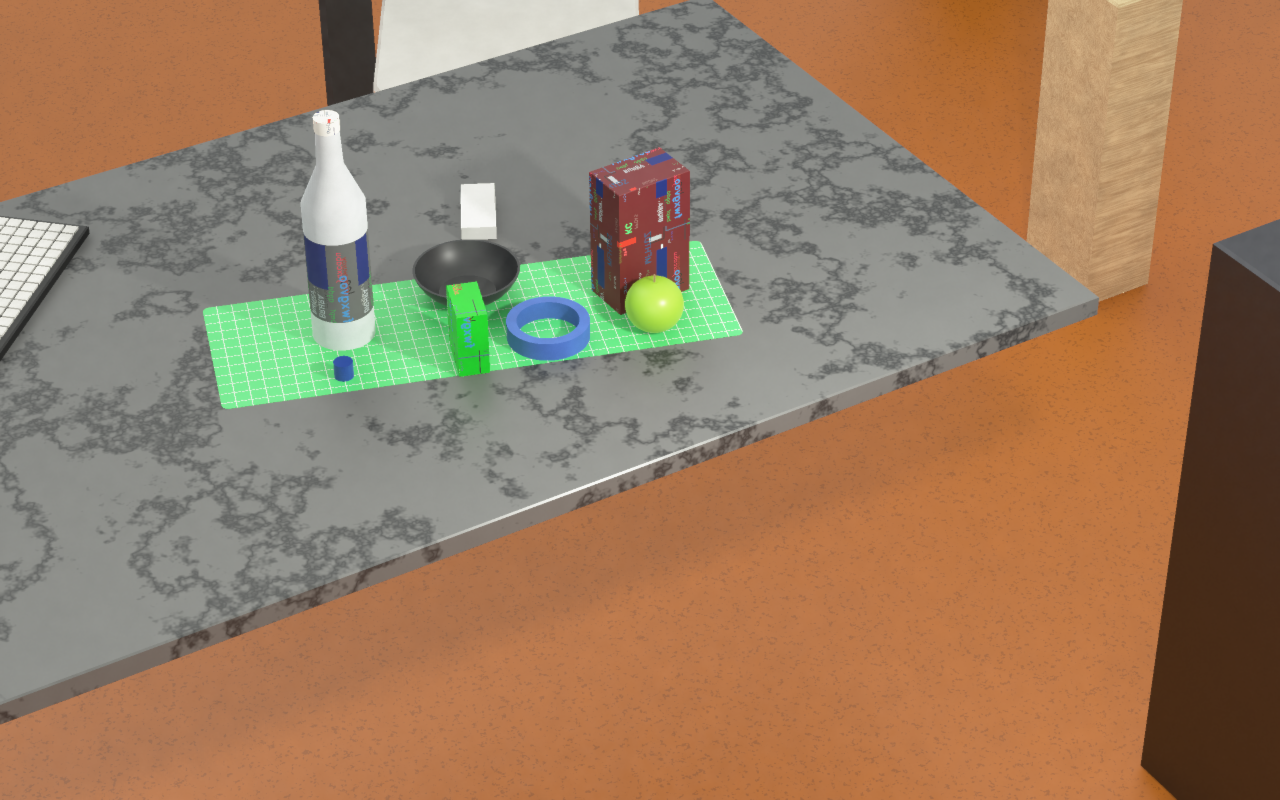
(1) Work out how far point (643, 325) is from the camera's viewpoint.
Solution: Approximately 3.3 m.
(2) Work out how far the box at pixel (468, 329) is from the camera's viewpoint.
Solution: Approximately 3.2 m.
(3) Work out how far point (350, 269) is from the camera's viewpoint.
Solution: Approximately 3.3 m.
(4) Work out how far the bottle at pixel (336, 245) is from the camera's viewpoint.
Solution: Approximately 3.2 m.
(5) Work out how far point (659, 269) is from the camera's viewpoint.
Solution: Approximately 3.4 m.
(6) Work out how far point (927, 630) is from the camera's viewpoint.
Solution: Approximately 4.1 m.
(7) Between point (992, 386) and point (60, 725), which is further from where the shot was taken?
Solution: Probably point (992, 386).
